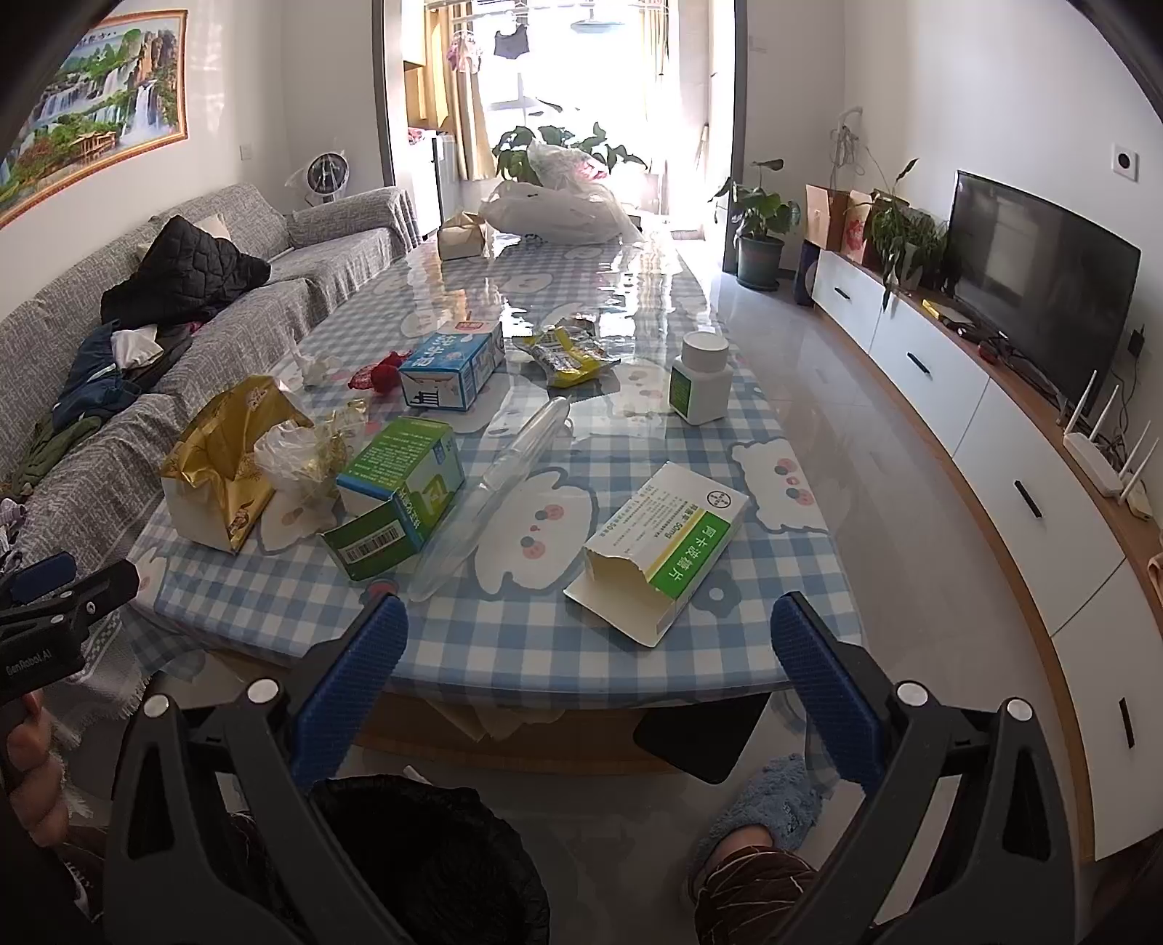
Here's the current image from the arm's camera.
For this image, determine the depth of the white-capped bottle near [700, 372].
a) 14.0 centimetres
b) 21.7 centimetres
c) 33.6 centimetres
c)
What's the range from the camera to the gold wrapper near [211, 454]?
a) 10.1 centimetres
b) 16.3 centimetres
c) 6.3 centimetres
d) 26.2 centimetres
d)
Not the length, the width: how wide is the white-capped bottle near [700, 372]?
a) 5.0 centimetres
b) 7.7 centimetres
a)
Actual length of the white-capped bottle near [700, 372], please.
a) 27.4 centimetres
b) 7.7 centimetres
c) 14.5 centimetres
b)
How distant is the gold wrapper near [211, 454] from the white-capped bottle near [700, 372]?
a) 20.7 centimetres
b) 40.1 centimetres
b)
